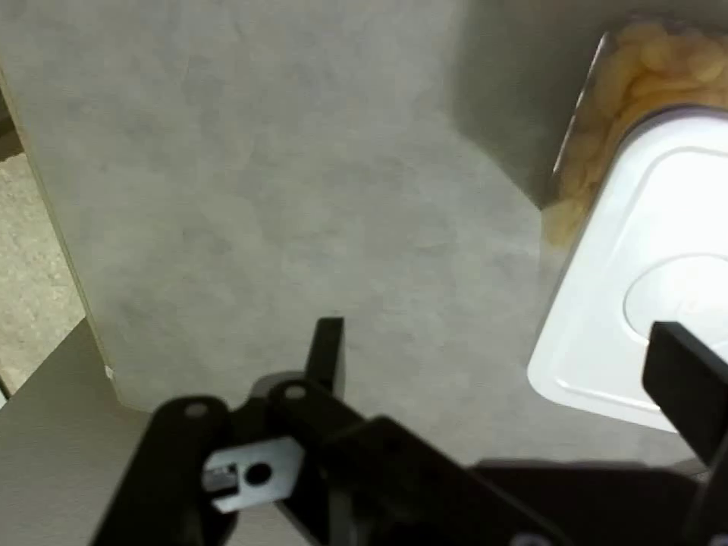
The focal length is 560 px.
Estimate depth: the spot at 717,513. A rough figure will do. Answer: 3 inches.
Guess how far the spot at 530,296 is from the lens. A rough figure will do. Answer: 18 inches.
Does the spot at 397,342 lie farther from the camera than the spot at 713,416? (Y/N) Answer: Y.
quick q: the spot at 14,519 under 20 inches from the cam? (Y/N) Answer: N.
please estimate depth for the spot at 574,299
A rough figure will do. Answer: 9 inches.
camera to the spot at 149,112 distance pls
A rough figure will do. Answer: 17 inches.
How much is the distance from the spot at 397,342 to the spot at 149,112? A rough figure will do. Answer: 11 inches.
